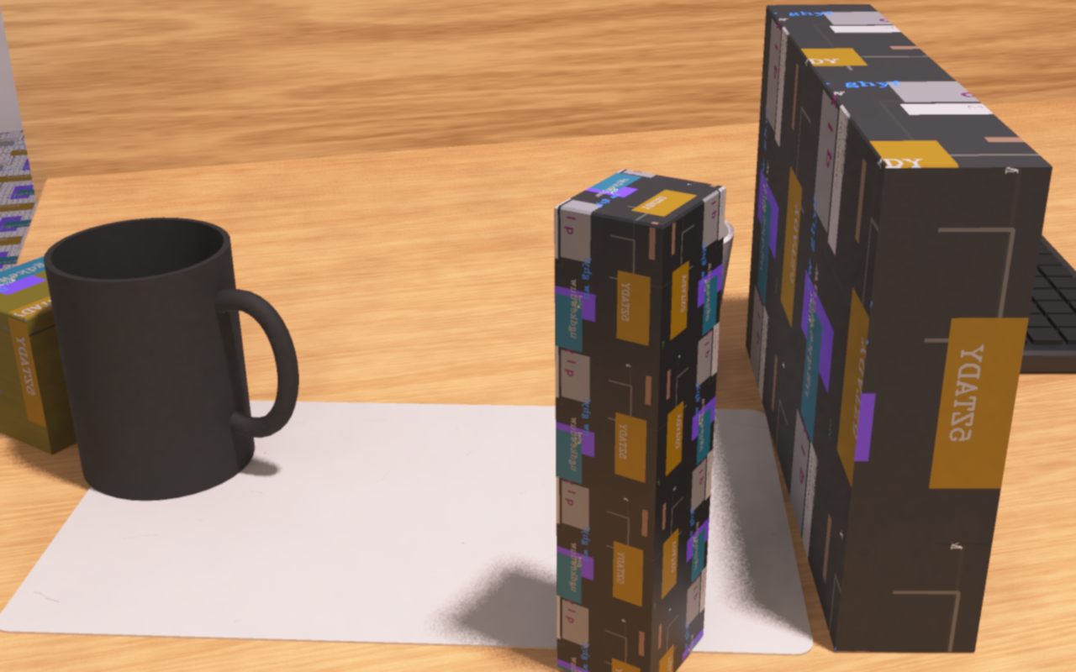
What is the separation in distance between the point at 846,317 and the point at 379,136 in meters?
0.701

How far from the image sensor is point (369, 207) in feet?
3.252

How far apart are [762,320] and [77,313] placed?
1.128ft

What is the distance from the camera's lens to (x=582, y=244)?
417 millimetres

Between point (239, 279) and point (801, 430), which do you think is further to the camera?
point (239, 279)

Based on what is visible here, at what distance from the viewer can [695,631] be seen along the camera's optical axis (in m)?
0.503

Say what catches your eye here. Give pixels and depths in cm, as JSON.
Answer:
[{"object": "box", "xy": [635, 417], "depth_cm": 43.2}]

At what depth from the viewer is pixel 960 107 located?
0.485m

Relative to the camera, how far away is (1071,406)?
2.247ft

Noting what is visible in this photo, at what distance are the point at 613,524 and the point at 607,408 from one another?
4.5cm

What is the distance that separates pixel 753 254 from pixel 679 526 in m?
0.291

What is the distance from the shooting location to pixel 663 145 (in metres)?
1.130

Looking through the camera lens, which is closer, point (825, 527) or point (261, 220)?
point (825, 527)

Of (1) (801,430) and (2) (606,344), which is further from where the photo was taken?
(1) (801,430)

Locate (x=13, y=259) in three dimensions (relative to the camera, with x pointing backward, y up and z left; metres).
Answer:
(-2.595, 0.152, 1.048)

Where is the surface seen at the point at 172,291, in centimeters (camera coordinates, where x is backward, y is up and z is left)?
(-57.2, 2.0, 16.1)

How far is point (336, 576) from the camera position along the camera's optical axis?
0.552m

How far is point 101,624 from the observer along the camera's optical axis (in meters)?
0.524
